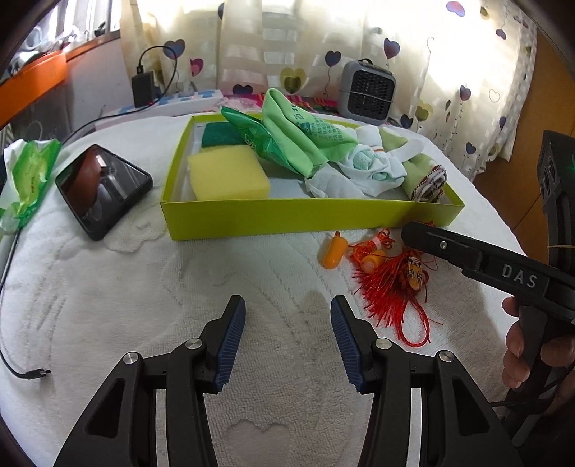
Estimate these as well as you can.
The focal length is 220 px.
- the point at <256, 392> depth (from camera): 0.095 m
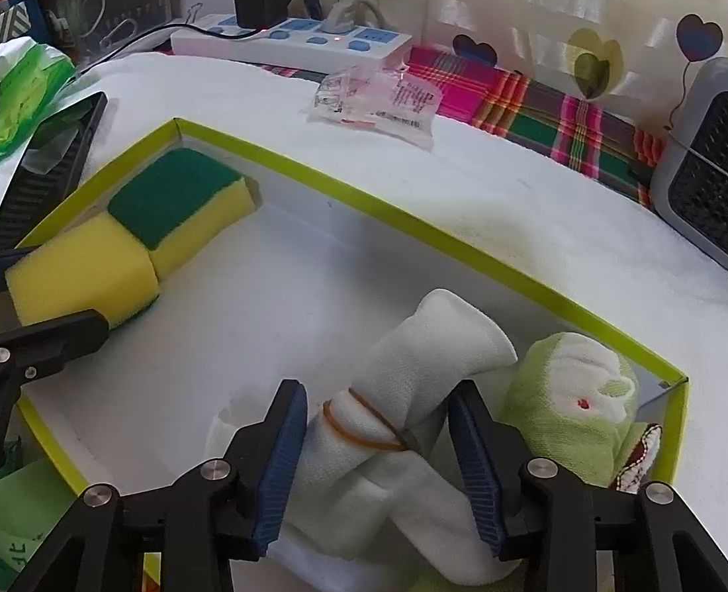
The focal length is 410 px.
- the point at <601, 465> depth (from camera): 0.090 m
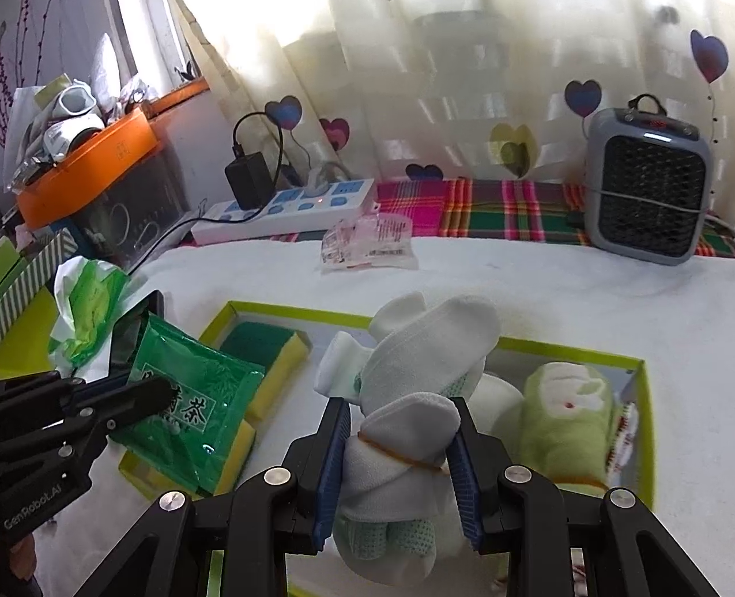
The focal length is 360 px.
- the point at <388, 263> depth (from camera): 0.296 m
